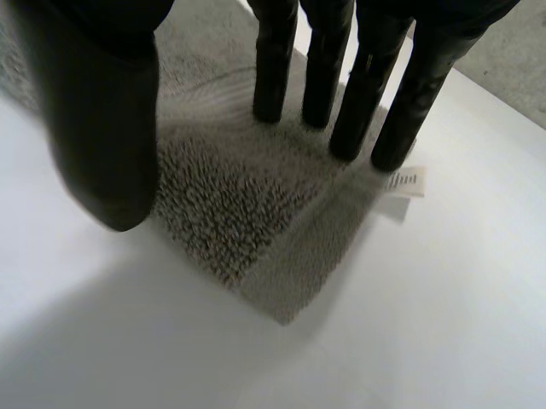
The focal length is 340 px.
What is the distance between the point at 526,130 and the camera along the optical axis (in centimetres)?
43.1

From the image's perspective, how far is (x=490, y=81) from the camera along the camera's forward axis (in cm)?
50.4

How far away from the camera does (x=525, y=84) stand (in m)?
0.483

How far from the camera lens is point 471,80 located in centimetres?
50.8

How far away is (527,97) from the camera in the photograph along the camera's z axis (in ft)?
1.604

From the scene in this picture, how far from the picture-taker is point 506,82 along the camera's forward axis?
0.494 meters

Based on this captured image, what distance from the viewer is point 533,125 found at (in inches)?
18.22

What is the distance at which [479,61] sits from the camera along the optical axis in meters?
0.500

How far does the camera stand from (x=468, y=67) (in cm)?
51.1
